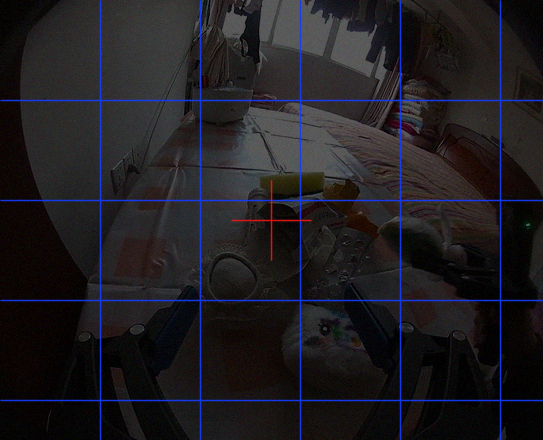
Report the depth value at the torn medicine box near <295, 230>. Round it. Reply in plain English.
The camera is 20 cm from the torn medicine box near <295, 230>.
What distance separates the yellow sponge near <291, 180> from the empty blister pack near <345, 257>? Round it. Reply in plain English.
That's roughly 12 cm.
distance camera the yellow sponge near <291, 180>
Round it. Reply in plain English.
I'd estimate 25 cm.
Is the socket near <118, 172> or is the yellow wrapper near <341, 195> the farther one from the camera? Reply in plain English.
The socket is farther.
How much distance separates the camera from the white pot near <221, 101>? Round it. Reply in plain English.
Somewhere near 52 cm.
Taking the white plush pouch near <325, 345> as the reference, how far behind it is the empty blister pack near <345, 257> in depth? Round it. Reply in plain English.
Around 6 cm, I think.
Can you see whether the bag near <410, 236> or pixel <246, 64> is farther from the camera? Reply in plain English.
Pixel <246, 64> lies farther out.
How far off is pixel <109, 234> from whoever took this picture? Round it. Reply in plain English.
Roughly 20 cm.
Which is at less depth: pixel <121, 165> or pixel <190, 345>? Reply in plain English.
Pixel <190, 345> is closer.
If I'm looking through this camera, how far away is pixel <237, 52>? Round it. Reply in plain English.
132 cm.
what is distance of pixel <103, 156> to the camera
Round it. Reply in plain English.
42 cm, roughly.
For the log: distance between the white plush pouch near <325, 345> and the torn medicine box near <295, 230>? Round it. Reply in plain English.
It comes to 11 cm.
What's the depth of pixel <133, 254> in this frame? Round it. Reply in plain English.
Looks like 19 cm.
